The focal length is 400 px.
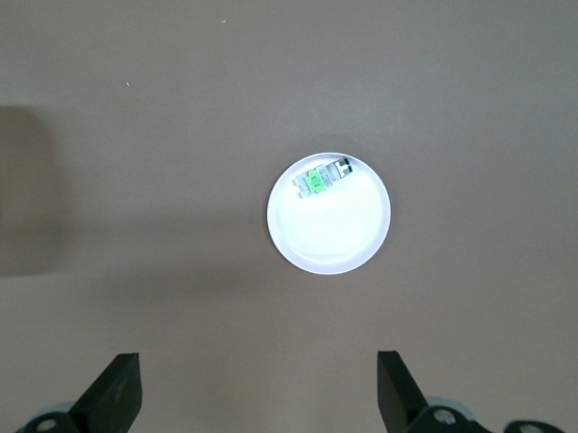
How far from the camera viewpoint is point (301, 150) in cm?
60.4

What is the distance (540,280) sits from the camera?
0.642m

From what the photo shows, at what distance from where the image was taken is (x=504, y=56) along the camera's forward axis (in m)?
0.591

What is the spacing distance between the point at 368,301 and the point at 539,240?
28.5cm

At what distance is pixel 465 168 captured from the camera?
2.013ft

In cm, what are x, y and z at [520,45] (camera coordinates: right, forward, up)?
(34.1, 58.9, 25.3)

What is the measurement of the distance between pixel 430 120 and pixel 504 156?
128 millimetres

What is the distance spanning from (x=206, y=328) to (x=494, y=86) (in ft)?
1.890

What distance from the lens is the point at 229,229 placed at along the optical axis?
618 millimetres

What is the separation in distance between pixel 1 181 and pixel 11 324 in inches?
8.97

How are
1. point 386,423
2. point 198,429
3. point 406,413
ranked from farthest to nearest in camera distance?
point 198,429 > point 386,423 > point 406,413

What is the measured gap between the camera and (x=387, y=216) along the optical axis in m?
0.609

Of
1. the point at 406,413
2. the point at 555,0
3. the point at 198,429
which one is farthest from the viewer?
the point at 198,429

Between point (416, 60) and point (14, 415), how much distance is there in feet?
2.788

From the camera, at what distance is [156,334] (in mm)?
638

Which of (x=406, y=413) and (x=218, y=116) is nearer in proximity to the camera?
(x=406, y=413)

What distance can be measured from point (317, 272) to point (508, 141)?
35.2 cm

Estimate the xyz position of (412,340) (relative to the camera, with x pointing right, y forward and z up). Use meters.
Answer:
(0.199, 0.650, -0.200)

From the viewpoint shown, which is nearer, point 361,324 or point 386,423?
point 386,423

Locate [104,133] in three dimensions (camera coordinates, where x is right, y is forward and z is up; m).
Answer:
(-0.275, 0.592, 0.124)

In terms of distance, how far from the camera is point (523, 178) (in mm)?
618

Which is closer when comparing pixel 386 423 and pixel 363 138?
pixel 386 423

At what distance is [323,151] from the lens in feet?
1.985
